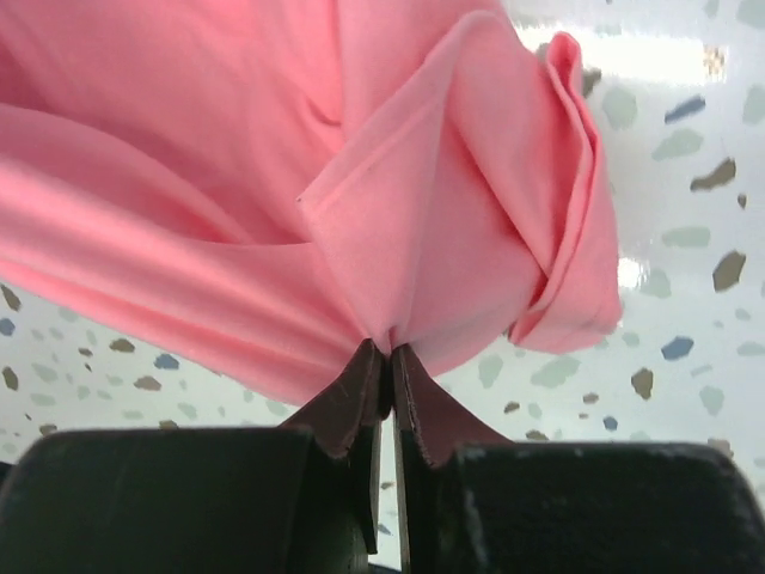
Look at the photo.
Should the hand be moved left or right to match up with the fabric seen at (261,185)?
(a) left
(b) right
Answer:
(a) left
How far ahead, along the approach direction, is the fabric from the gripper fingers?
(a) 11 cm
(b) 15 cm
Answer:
(a) 11 cm
